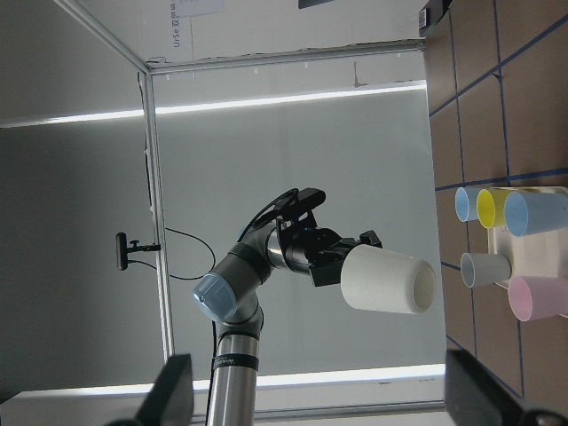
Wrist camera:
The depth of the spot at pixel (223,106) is 7.2 ft.
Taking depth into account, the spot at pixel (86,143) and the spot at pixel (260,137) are 3.7 ft apart.
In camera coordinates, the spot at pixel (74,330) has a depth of 8.2 ft.
